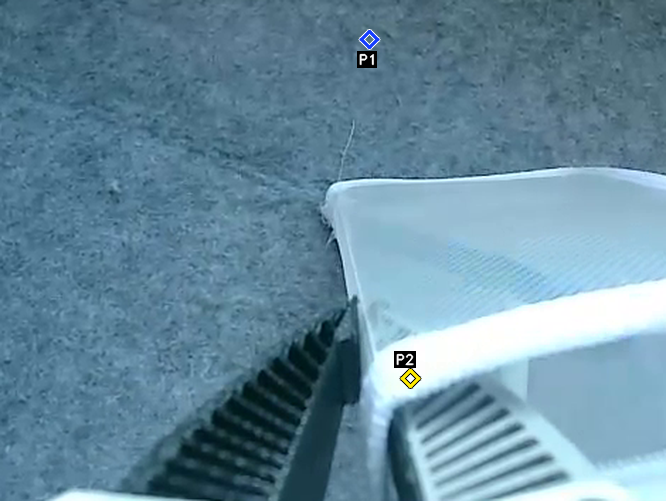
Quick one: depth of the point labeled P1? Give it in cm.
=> roughly 31.9 centimetres
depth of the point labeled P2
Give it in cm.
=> roughly 10.1 centimetres
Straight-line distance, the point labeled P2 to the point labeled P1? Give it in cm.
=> roughly 25.2 centimetres
